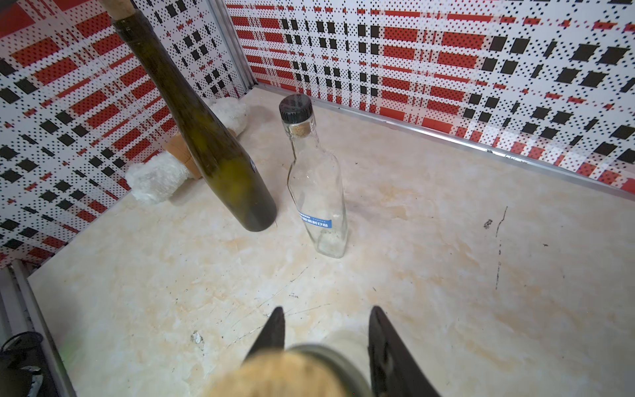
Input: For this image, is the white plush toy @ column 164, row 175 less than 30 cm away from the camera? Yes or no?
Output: No
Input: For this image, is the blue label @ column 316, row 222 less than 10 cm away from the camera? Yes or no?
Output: No
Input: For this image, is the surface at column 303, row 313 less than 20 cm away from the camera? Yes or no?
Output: No
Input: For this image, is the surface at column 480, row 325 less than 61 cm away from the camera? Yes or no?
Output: Yes
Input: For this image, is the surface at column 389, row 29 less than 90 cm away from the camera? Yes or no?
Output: Yes
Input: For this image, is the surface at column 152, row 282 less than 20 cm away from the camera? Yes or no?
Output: No
